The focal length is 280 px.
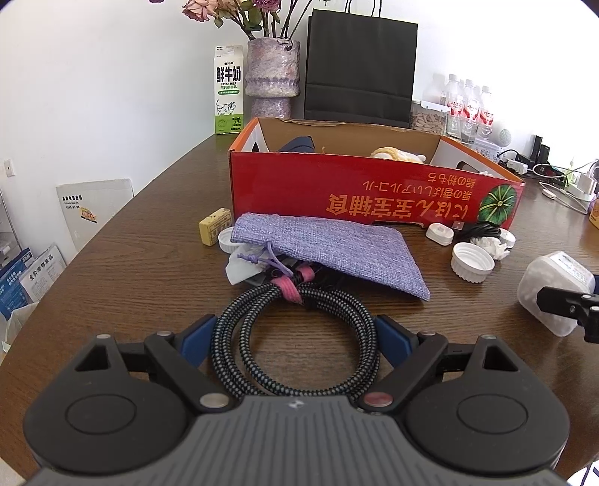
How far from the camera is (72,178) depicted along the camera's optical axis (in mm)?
788

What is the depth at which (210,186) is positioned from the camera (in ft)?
1.13

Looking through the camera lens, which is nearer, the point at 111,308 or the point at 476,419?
the point at 476,419

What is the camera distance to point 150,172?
0.79m

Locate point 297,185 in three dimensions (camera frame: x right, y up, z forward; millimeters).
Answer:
(0, 55, 238)

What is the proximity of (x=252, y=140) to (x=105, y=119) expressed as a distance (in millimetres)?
732

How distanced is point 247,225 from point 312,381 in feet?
0.32

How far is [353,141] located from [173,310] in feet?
1.26

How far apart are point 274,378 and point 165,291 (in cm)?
10.4

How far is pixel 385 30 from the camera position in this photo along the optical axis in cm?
47.2

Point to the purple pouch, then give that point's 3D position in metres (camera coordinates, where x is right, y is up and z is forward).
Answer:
(328, 251), at (0.020, -0.001, 0.176)

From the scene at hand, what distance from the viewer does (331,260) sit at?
0.17 meters

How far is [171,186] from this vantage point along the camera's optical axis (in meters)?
0.35

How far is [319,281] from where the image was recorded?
0.18 meters

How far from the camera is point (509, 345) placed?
14.9 centimetres

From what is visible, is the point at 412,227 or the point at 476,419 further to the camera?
the point at 412,227

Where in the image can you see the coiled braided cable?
(295, 336)

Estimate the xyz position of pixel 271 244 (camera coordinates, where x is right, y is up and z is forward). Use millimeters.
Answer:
(-15, 3, 162)
